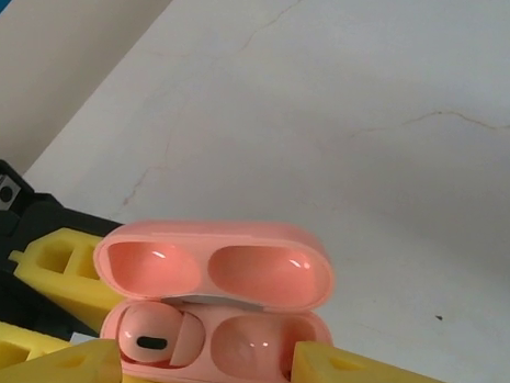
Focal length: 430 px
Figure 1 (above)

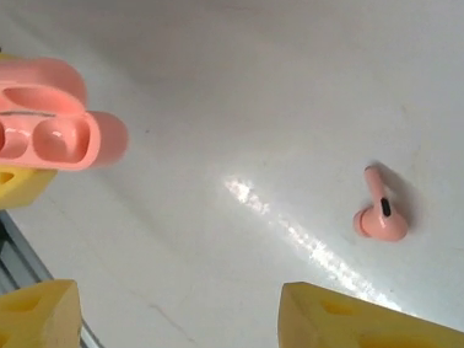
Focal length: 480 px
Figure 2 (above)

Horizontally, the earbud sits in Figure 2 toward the right.
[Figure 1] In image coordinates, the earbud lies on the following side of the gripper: left.
